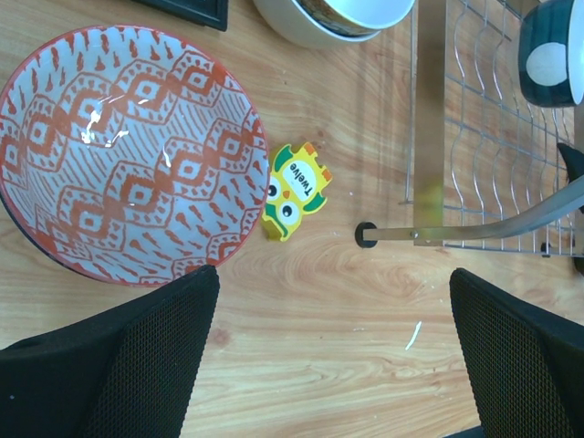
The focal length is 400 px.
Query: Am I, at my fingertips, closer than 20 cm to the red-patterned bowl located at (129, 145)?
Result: yes
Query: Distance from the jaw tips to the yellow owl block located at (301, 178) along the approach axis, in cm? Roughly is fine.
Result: 13 cm
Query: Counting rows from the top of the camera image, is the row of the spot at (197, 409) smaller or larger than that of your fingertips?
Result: larger
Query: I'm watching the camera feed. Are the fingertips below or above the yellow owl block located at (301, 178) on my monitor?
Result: below
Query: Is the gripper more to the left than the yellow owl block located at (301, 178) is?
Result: no
